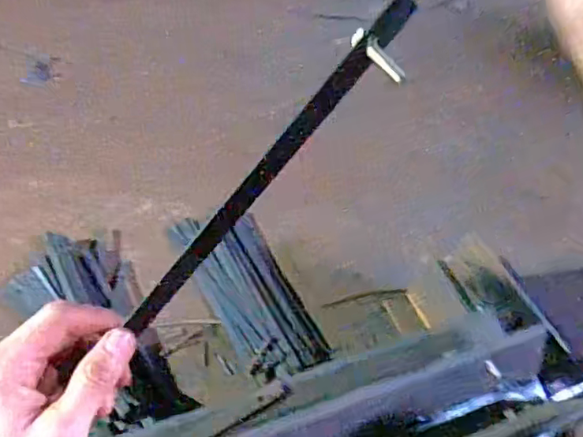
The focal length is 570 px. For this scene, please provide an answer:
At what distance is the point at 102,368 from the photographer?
29.0 centimetres

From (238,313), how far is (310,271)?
189 millimetres

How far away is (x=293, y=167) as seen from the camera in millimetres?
1084

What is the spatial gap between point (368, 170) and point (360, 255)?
0.503ft

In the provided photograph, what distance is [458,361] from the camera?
1.960ft

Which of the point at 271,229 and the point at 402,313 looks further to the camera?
the point at 271,229

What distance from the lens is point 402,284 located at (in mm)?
994

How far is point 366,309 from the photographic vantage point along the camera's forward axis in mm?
998

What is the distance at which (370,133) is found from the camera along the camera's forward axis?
1.020m

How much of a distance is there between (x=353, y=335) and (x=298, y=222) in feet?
0.759

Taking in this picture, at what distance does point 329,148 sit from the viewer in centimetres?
105.8

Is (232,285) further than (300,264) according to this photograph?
No

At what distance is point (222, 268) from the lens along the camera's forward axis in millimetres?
984

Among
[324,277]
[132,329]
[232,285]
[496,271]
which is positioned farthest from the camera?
[324,277]

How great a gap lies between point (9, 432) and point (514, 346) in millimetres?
539

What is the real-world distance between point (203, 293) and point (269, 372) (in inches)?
7.00

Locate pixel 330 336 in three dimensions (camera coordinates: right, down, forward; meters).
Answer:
(0.069, 0.208, 1.013)

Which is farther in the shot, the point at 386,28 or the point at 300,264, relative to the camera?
the point at 300,264

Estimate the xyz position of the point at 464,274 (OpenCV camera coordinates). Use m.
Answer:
(0.229, 0.074, 0.772)

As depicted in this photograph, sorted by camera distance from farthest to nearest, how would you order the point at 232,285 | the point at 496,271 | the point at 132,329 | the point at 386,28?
1. the point at 232,285
2. the point at 496,271
3. the point at 132,329
4. the point at 386,28

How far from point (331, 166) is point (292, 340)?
33.3cm

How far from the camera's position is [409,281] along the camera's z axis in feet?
3.249

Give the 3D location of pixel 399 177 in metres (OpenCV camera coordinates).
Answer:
(0.186, -0.072, 1.000)
